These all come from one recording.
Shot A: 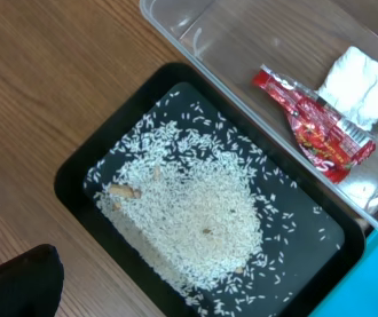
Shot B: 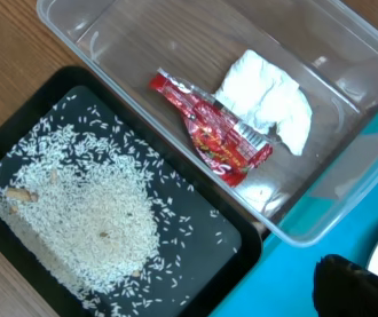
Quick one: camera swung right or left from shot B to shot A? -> left
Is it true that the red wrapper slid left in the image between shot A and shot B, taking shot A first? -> yes
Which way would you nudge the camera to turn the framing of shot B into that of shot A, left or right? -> left
